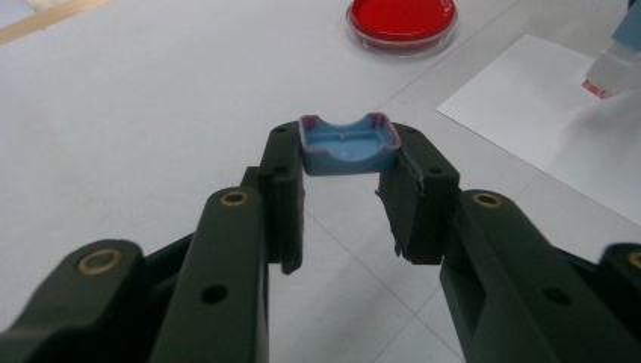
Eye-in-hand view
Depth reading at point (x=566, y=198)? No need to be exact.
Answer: Approximately 16cm
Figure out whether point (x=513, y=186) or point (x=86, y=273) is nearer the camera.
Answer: Point (x=86, y=273)
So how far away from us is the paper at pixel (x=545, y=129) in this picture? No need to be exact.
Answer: Approximately 18cm
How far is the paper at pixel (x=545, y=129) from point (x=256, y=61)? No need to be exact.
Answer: Approximately 19cm
